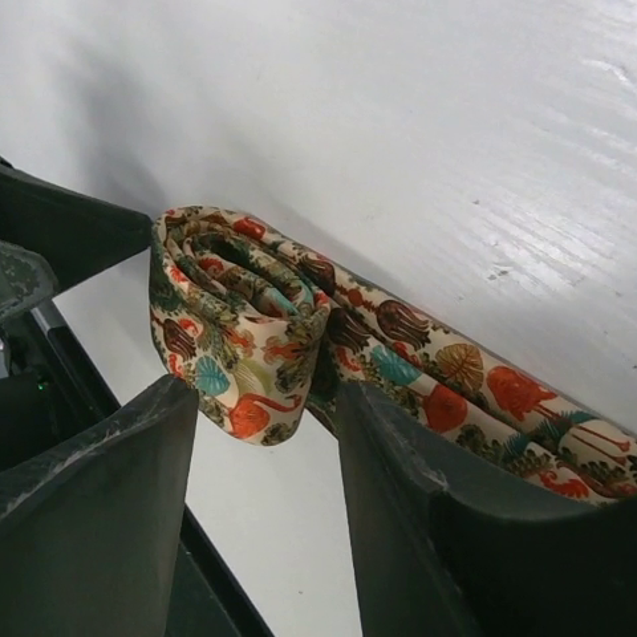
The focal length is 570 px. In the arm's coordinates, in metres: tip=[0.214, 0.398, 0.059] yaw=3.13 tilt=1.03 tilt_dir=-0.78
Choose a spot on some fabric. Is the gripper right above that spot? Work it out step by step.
Fabric: at (276, 325)
Spot straight below the gripper: (287, 379)
Gap right in the picture ≈ -0.002 m
Gap up in the picture ≈ 0.015 m
Picture right, in the arm's axes = (cos(yaw), sin(yaw)) = (cos(3.13), sin(3.13)) = (-1.000, 0.012)
Picture up, in the arm's axes = (-sin(yaw), cos(yaw)) = (-0.012, -1.000)
Move = gap right × picture right + gap up × picture up = -0.002 × (-1.000, 0.012) + 0.015 × (-0.012, -1.000) = (0.002, -0.015) m
New position = tip + move = (0.214, 0.398) + (0.002, -0.015) = (0.216, 0.383) m
Length of the move = √(0.002² + (-0.015)²) = 0.015 m
Lined up (within 0.02 m)? 0.015 < 0.02, so yes
